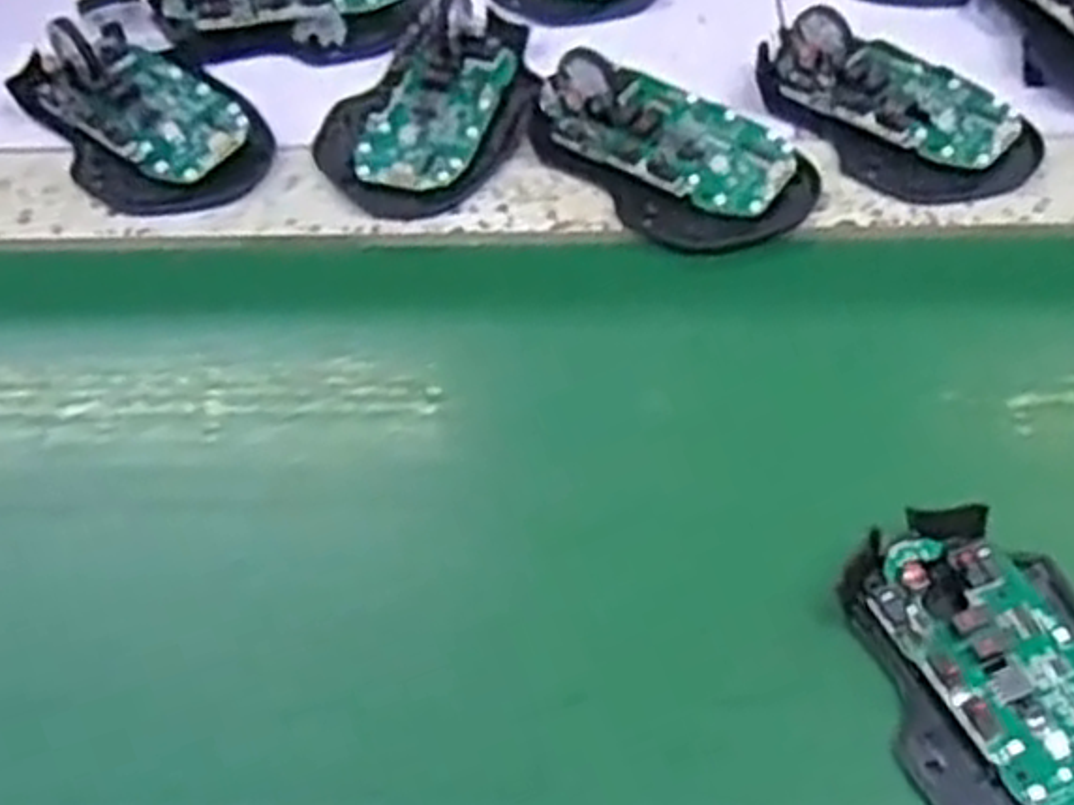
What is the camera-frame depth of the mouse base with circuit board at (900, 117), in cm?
50.8
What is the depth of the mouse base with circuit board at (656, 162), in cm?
49.4
